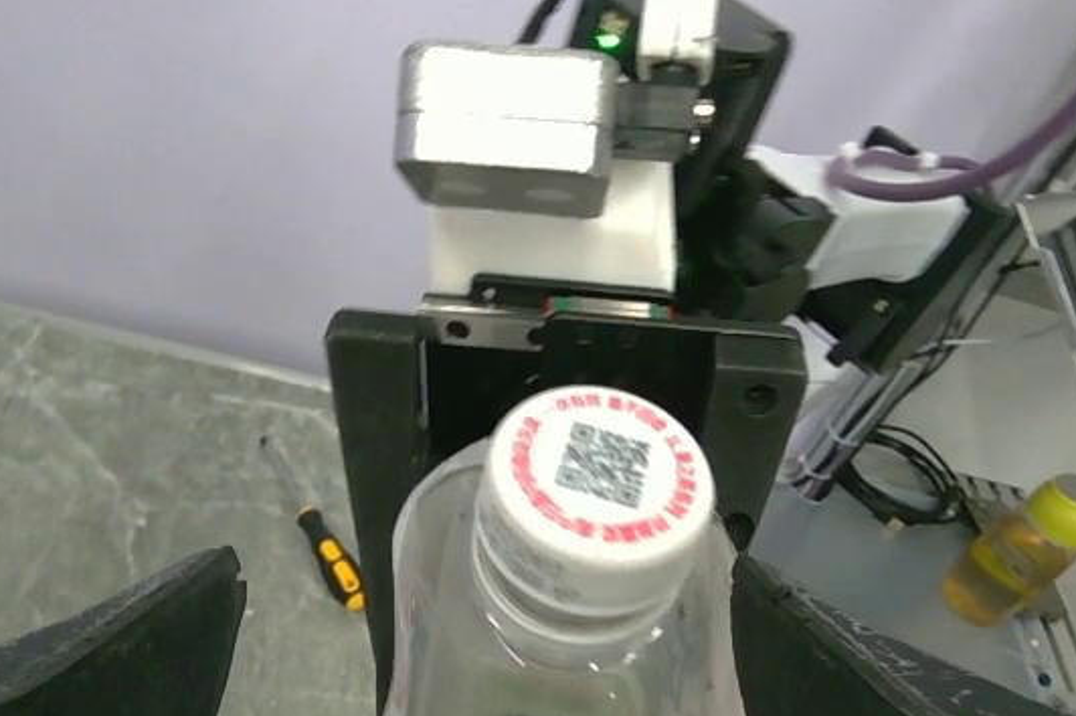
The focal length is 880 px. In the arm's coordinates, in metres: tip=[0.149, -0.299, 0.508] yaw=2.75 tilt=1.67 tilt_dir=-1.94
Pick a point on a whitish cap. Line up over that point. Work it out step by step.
Whitish cap: pixel (597, 488)
Going straight down, the gripper lands at: (483, 573)
Gap right in the picture ≈ 0.006 m
Gap up in the picture ≈ -0.017 m, ignoring height (the point only appears above the landing spot because of the viewpoint)
Picture right, in the arm's axes = (cos(yaw), sin(yaw)) = (cos(2.75), sin(2.75)) = (-0.924, 0.382)
Picture up, in the arm's axes = (-sin(yaw), cos(yaw)) = (-0.382, -0.924)
Move = gap right * picture right + gap up * picture up = 0.006 * (-0.924, 0.382) + (-0.017) * (-0.382, -0.924) = (0.001, 0.018) m
Target = tip + move = (0.149, -0.299) + (0.001, 0.018) = (0.150, -0.281) m
Distance to move = sqrt(0.001^2 + 0.018^2) = 0.018 m
Already lined up (within 0.02 m)? 0.018 < 0.02, so yes
